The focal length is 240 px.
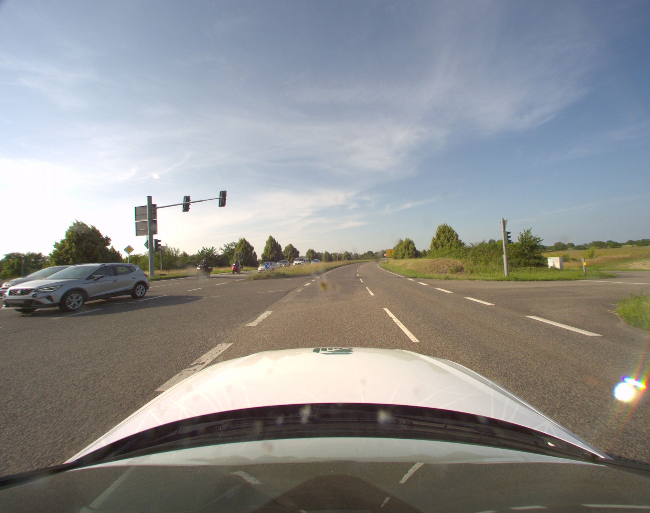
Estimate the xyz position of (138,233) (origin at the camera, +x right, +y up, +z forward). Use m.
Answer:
(-17.40, 1.90, 22.13)

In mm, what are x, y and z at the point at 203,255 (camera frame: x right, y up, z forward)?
(-34297, 4, 66008)

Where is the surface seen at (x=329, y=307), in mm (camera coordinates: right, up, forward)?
(4, -1658, 7749)

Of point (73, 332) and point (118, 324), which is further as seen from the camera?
point (118, 324)

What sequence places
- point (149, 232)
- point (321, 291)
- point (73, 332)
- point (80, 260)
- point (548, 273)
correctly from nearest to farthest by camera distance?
point (73, 332), point (321, 291), point (548, 273), point (149, 232), point (80, 260)

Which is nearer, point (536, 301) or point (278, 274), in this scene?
point (536, 301)

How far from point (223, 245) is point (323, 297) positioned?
228 feet

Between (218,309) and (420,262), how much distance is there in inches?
953

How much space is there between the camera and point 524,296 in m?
9.30

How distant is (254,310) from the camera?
7.62 meters

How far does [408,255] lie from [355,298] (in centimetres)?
4521

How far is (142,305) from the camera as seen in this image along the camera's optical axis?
881cm

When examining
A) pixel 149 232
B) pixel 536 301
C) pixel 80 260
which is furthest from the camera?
pixel 80 260

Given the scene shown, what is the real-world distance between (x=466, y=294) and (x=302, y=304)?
6.97 metres

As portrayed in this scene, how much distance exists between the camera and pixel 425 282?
50.9 feet

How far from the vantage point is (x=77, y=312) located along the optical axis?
303 inches

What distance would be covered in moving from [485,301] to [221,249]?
72.1m

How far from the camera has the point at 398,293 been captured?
35.3 ft

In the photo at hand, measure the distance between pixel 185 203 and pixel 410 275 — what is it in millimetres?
20425

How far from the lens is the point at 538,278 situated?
1526cm

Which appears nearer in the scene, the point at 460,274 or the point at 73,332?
the point at 73,332

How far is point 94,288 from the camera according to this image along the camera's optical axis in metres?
8.66

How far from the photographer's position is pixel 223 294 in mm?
11305
